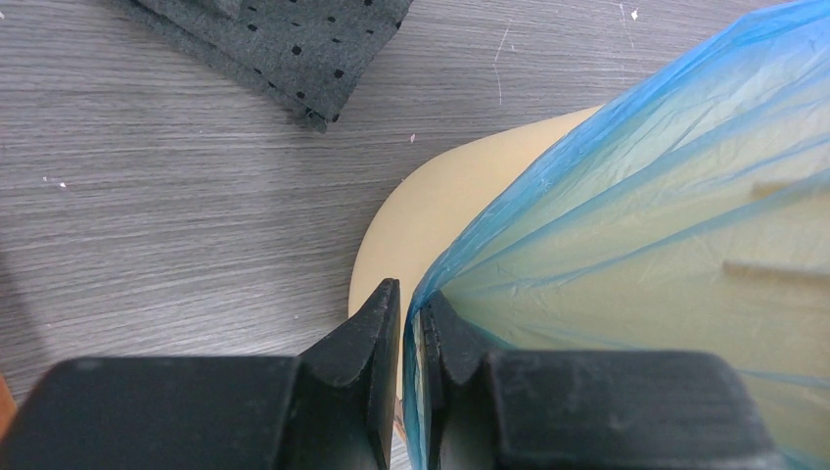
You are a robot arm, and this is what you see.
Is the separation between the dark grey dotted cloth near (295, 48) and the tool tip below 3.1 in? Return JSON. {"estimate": false}
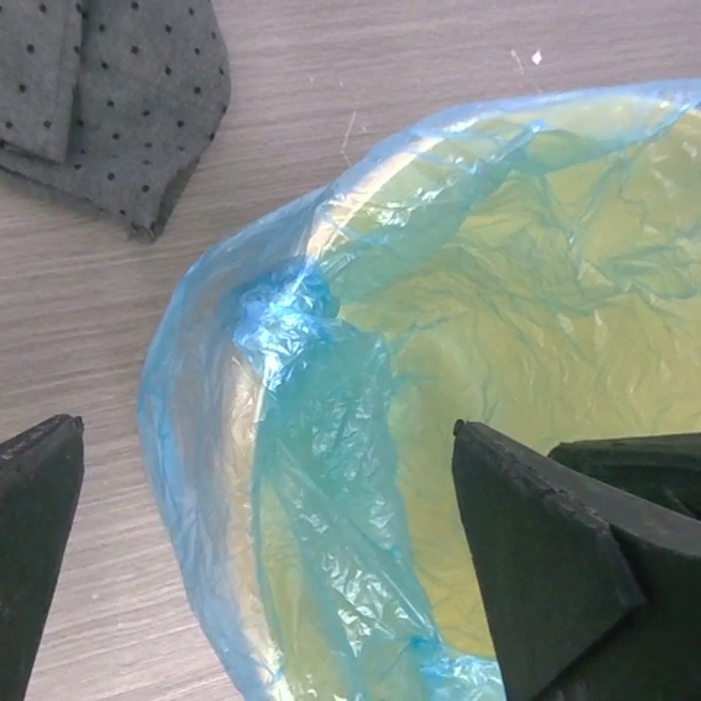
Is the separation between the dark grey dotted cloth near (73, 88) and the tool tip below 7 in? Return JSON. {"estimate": false}
